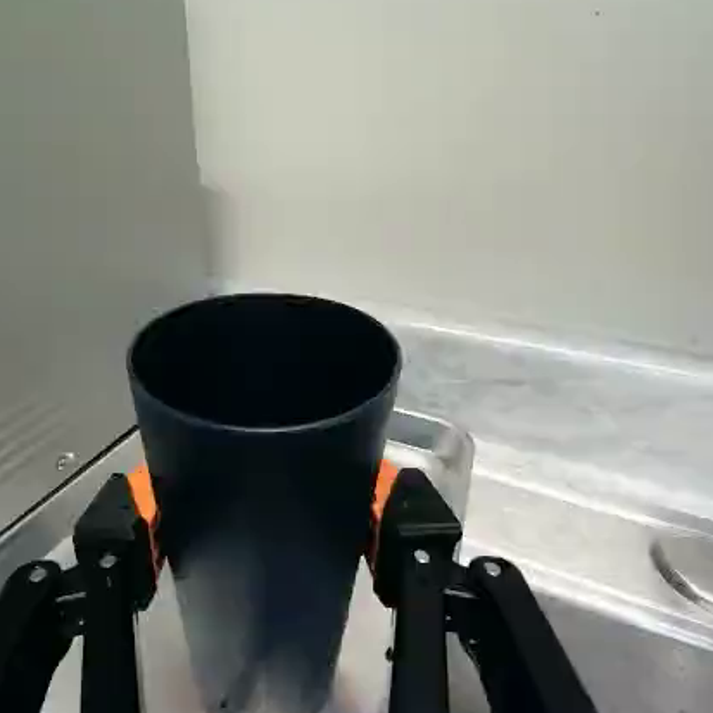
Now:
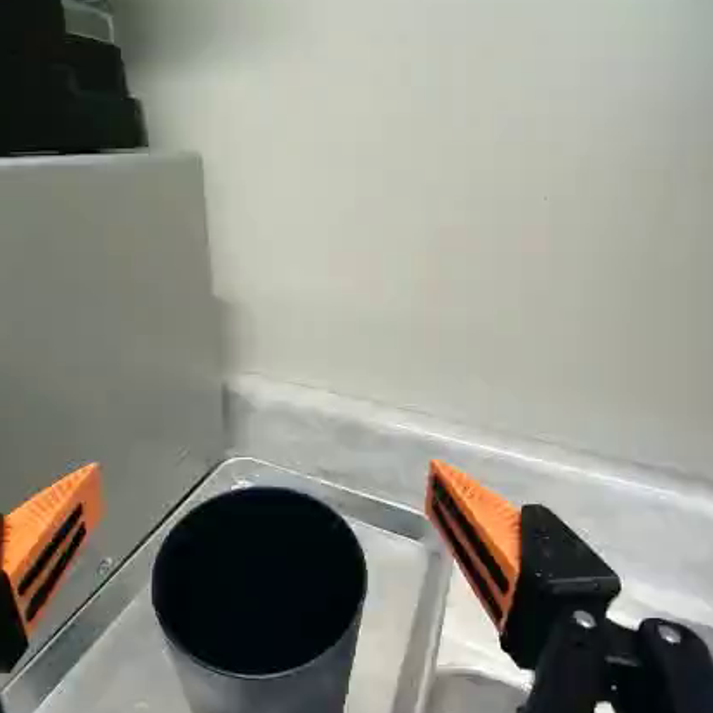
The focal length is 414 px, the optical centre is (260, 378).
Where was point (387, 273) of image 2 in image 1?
[403, 131]
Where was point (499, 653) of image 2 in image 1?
[527, 560]
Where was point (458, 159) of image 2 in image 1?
out of view
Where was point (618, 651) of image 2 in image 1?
on the gripper
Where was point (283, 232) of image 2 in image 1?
[281, 89]
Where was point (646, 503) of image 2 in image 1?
[695, 394]
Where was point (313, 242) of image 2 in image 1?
[315, 99]
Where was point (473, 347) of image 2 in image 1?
[501, 220]
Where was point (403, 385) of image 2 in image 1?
[415, 277]
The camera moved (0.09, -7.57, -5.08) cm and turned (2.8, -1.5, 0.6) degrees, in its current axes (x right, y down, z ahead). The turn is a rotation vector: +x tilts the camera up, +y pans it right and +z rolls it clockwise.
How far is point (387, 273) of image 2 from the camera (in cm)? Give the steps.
In image 1: (403, 131)
Lens distortion: small
Corrected for the turn = (403, 131) rotated by (-2.8, 1.5, -0.6) degrees = (409, 154)
Shift in y = 154 - 273 = -119 px
Pixels from centre = 154 - 378 = -224 px
Depth = (focal length * move down - pixels from centre * move ahead) / shift = (414 * (-7.57) - (-224) * (-5.08)) / (-119) = (-3133.98 - 1137.92) / (-119) = -4271.9 / (-119) = 35.9 cm
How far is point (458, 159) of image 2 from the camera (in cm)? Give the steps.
In image 1: out of view, so can't triangulate
Depth by eye ≈ 29.8 cm
